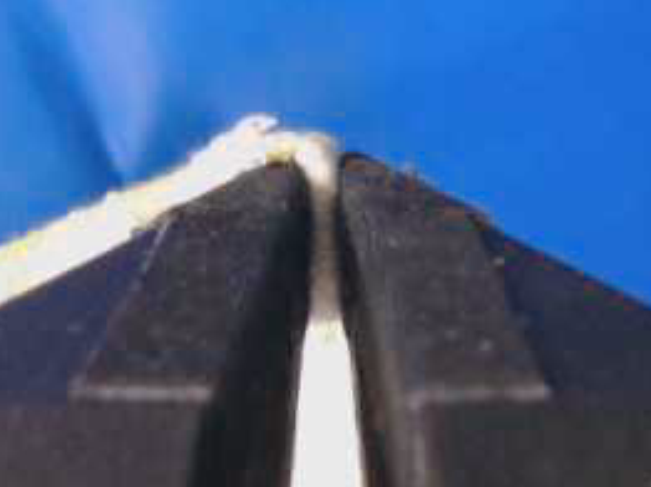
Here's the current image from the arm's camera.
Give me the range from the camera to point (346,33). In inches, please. 11.3 inches
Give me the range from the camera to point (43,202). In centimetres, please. 27.8 centimetres
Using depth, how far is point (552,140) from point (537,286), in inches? 7.0 inches
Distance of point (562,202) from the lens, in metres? 0.282 metres
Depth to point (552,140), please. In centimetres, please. 28.4 centimetres
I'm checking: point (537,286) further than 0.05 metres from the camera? yep
